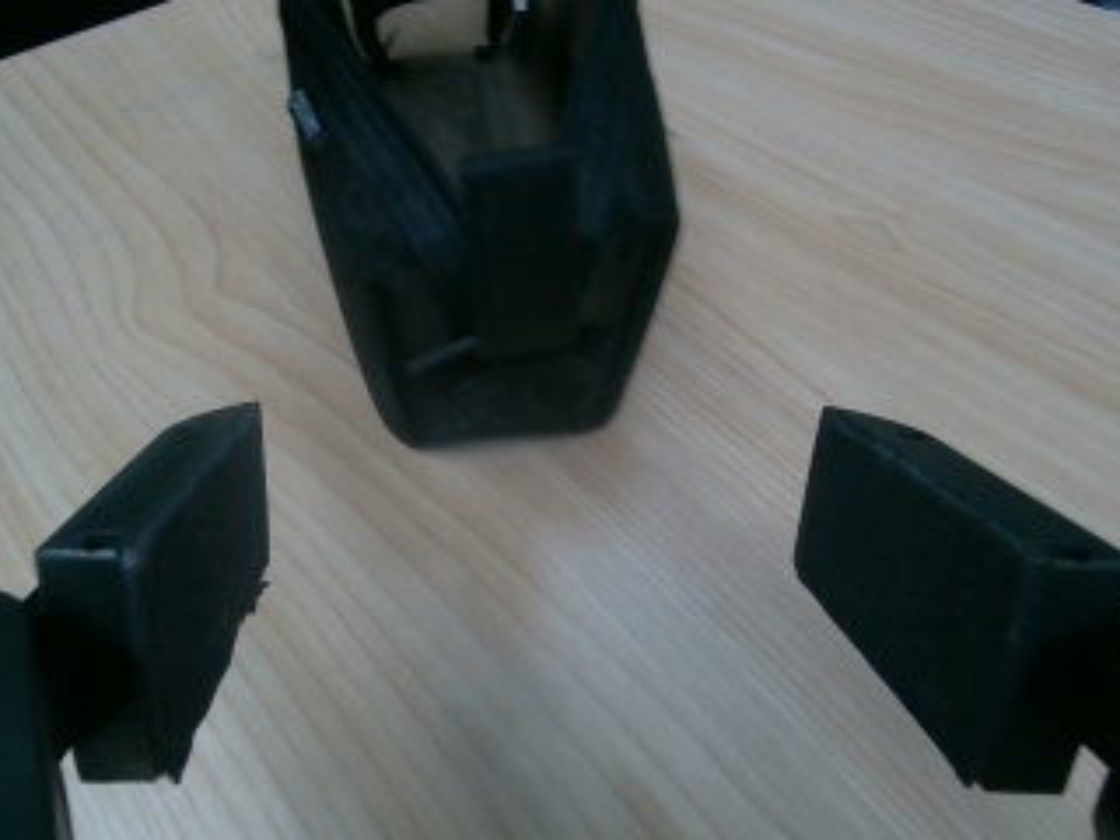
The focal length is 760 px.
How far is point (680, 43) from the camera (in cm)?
30.8
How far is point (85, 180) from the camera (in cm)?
26.7
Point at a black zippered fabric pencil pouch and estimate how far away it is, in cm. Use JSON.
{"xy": [488, 225], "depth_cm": 13.3}
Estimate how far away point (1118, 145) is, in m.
0.25
